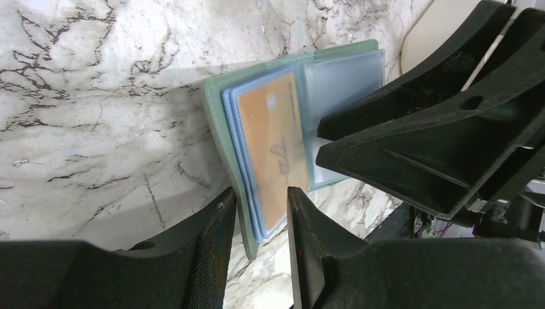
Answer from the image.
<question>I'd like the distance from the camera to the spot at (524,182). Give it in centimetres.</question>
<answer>about 13.9 centimetres</answer>
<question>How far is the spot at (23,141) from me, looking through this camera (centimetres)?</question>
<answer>about 9.9 centimetres</answer>
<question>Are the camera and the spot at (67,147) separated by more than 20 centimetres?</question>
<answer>nope</answer>
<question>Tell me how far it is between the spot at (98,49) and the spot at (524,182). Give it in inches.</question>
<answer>about 8.1 inches</answer>
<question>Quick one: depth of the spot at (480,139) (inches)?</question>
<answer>about 5.4 inches</answer>
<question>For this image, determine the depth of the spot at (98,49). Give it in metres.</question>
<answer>about 0.110 metres</answer>
